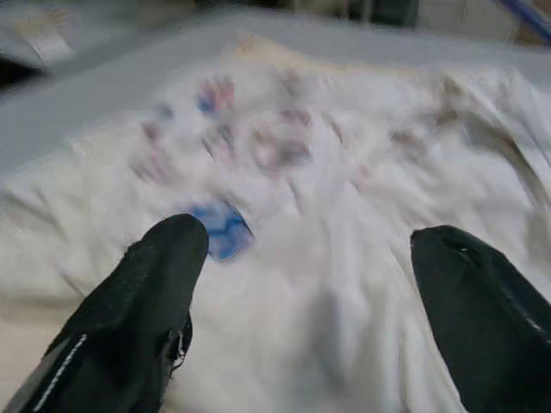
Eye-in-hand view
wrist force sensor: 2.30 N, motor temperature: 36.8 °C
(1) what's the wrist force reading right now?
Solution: 2.30 N
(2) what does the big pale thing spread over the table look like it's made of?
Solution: it looks like it's made of soft fabric.
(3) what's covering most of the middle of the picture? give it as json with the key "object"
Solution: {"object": "white cloth"}
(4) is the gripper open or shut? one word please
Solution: open
(5) Need to know how much deeper point (x=77, y=175) is than point (x=9, y=318).
Solution: Close to 4.8 cm.
